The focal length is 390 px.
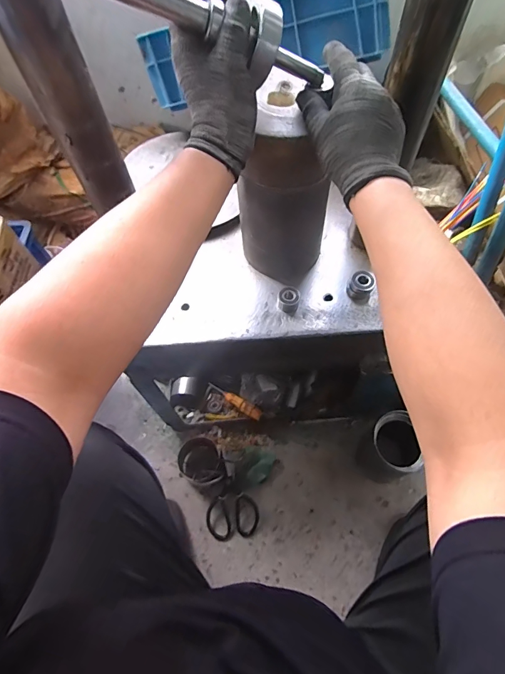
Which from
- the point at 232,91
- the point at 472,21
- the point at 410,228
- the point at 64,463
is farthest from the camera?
the point at 472,21

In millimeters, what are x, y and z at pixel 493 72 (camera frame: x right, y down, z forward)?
(610, -669, 895)

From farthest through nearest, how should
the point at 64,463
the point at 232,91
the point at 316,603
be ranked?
the point at 316,603 → the point at 232,91 → the point at 64,463

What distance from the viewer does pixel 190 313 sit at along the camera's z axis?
614 mm

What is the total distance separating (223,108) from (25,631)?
1.385 ft

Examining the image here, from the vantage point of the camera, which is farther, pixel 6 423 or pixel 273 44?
pixel 273 44

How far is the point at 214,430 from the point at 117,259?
0.724 metres

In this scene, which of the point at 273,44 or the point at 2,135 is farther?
the point at 2,135

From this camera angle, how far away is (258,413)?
0.930 m

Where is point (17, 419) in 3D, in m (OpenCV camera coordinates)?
(-0.143, 0.050, 0.256)

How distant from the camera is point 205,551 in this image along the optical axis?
2.839 feet

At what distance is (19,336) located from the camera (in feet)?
0.892

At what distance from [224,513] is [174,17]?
874 millimetres

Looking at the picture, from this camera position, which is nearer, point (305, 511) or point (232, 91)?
point (232, 91)

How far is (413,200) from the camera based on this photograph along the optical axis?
1.079ft

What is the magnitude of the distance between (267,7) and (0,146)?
91.9cm

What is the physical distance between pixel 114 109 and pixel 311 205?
0.799m

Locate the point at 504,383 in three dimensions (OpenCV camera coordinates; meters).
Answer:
(0.156, 0.029, 0.228)

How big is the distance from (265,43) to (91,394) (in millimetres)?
340

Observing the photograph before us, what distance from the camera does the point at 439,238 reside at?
0.304m

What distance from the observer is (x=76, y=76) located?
0.412 metres

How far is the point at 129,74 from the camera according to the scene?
99.4 cm

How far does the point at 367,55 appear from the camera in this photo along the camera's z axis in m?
0.638
